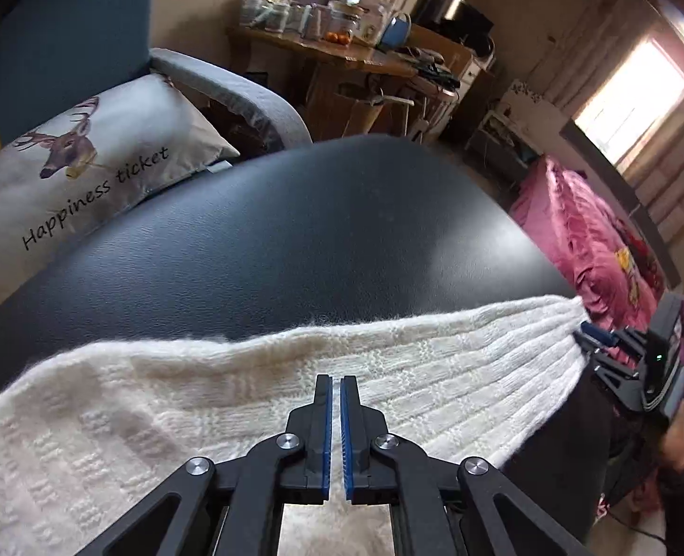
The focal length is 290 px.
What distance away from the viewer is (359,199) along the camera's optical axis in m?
0.258

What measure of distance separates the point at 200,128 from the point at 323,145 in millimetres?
280

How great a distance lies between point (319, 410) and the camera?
0.301ft

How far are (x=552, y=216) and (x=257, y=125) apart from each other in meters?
0.997

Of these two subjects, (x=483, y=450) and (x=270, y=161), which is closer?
(x=483, y=450)

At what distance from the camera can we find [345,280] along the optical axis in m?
0.197

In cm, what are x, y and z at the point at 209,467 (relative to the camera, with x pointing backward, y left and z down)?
(-5.7, 3.4, 4.8)

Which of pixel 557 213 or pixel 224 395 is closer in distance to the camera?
pixel 224 395

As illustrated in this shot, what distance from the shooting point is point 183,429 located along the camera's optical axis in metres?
0.103

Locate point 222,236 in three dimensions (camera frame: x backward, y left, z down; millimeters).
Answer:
(-185, 82, -30)

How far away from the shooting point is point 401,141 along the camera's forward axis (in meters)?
0.384

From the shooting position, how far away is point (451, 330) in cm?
20.0

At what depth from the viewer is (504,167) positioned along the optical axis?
196.5cm

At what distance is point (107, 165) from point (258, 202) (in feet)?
1.041

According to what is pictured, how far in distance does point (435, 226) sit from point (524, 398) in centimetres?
18.1

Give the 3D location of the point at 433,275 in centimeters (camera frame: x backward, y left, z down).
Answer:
(-23.2, -7.6, -0.3)

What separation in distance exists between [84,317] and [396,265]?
224mm

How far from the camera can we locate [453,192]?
34.0 cm

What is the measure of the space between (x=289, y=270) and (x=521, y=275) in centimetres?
26.4

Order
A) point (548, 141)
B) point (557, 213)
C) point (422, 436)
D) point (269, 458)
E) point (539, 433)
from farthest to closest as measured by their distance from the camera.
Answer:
point (548, 141)
point (557, 213)
point (539, 433)
point (422, 436)
point (269, 458)

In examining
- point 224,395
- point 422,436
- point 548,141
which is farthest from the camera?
point 548,141

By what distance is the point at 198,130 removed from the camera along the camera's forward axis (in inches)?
16.29

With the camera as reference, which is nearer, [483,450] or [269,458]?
[269,458]
